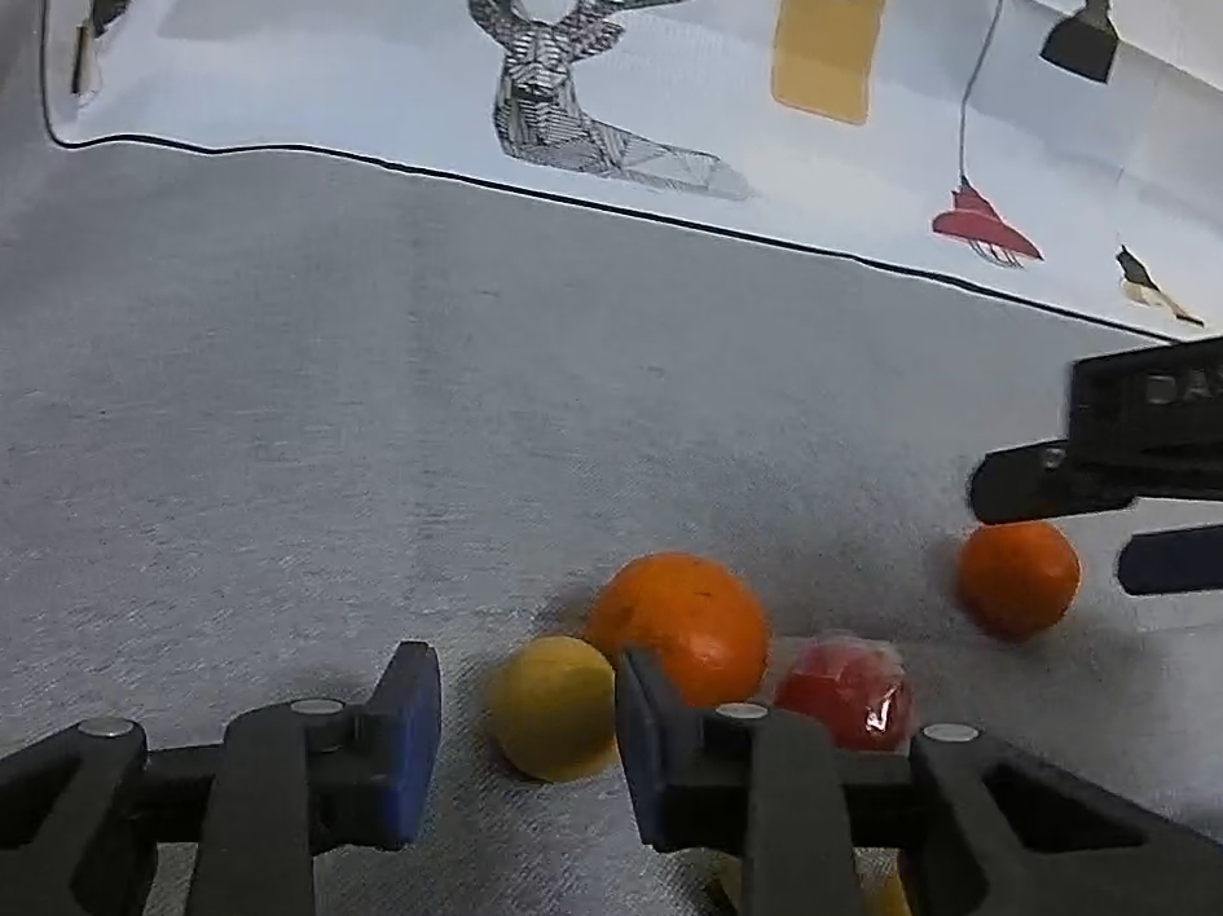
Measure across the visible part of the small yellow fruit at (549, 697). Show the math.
Actual size ≈ 2.9 cm
Edge pixels: (549, 635), (549, 783)
Apparent size = 783 - 635 = 148 px
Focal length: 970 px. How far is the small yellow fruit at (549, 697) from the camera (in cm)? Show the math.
Distance = focal length * actual size / apparent size = 970 * 2.9 / 148 = 19.0 cm
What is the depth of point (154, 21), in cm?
38.3
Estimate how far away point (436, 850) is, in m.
0.163
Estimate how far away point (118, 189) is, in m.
0.303
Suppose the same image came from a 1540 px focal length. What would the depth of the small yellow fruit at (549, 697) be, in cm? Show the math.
Distance = focal length * actual size / apparent size = 1540 * 2.9 / 148 = 30.2 cm
